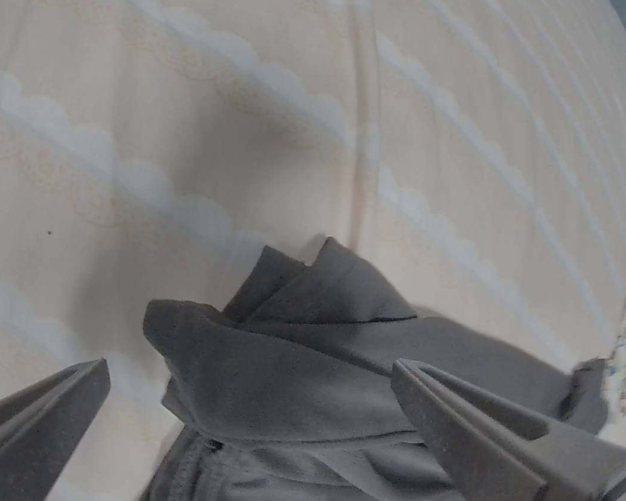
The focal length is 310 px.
Measure how much further back the spot at pixel (421, 2) is relative to the spot at pixel (120, 475). Roughly is fine.
Around 68 mm.
What is the direct line distance between the spot at pixel (30, 325) and the spot at pixel (72, 43)? Roughly is fine.
Around 128 mm.
What's the distance from my viewpoint to the spot at pixel (30, 325)? Roughly is fine.
Around 92 mm.
Based on this photo, what's the distance between the spot at pixel (421, 2) and the spot at pixel (120, 475)? Roughly is fine.
Around 336 mm.
For this image, determine the depth of the spot at pixel (72, 43). Roughly is fine.
Around 92 mm.
Straight-line distance, the spot at pixel (305, 108) to the spot at pixel (12, 95)? Roughly is fine.
Around 139 mm.
